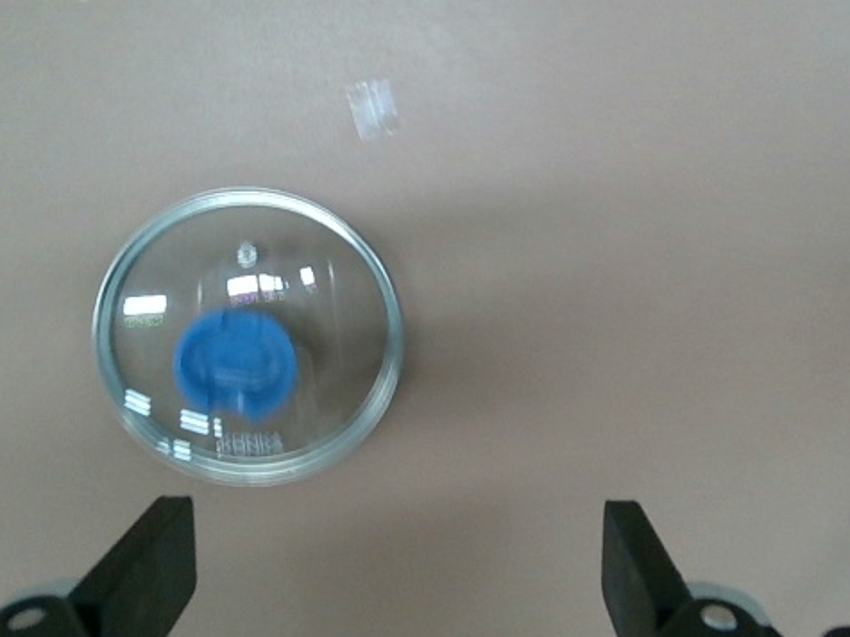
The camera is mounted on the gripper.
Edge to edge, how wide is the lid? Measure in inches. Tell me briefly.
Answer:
Looks like 6.8 inches.
